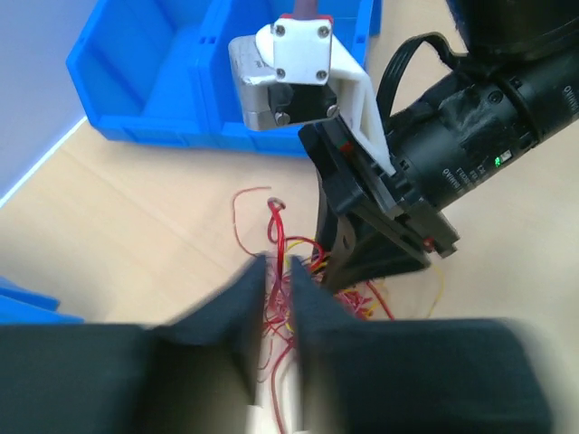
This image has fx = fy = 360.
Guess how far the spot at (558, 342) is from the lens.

As far as I can tell, the spot at (558, 342) is 28.9 centimeters from the camera.

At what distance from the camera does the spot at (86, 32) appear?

From the viewpoint of this photo, the spot at (86, 32) is 37.3 centimeters away.

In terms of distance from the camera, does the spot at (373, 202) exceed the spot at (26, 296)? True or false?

false

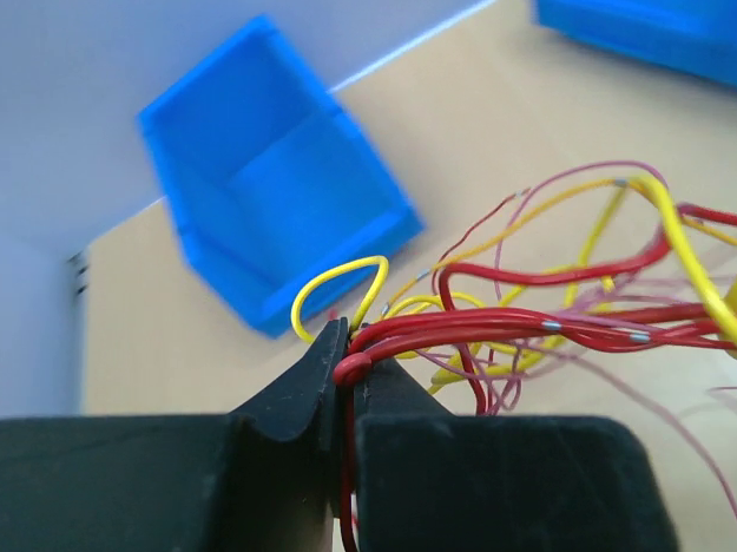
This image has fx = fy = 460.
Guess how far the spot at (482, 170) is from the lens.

As far as I can tell, the spot at (482, 170) is 38.8 centimeters from the camera.

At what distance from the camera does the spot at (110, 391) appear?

From the viewpoint of this photo, the spot at (110, 391) is 45.5 centimeters away.

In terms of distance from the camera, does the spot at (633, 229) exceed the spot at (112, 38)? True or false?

false

